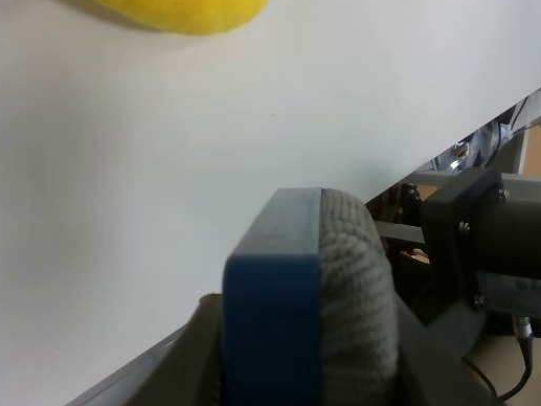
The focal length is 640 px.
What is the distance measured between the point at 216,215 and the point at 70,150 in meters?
0.115

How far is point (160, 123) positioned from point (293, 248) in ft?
1.059

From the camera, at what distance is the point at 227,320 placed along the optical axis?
0.287ft

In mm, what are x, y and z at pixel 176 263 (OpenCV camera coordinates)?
(-61, 39, 418)

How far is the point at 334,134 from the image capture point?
1.703 ft

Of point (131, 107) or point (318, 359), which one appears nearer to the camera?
point (318, 359)

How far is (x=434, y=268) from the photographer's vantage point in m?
0.537

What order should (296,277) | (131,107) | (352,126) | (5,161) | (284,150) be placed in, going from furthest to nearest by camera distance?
(352,126) → (284,150) → (131,107) → (5,161) → (296,277)

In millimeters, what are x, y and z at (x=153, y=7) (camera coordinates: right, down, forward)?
(-61, -102, 334)

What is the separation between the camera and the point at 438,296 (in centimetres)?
54.9

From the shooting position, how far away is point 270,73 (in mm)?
461

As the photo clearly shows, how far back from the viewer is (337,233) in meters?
0.093

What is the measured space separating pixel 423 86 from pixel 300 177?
0.613ft

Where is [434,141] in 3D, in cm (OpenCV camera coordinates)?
(16.2, -6.1, 62.9)

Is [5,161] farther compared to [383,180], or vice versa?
[383,180]

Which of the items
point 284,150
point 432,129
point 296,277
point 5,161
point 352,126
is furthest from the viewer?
point 432,129

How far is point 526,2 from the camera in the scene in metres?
0.742

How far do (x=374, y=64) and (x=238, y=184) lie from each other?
0.183 meters

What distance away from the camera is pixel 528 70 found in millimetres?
763

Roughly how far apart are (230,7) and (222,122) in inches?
3.57

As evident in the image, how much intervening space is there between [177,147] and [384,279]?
332 mm

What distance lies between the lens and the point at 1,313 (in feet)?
1.119

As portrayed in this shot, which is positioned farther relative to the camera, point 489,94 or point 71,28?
point 489,94
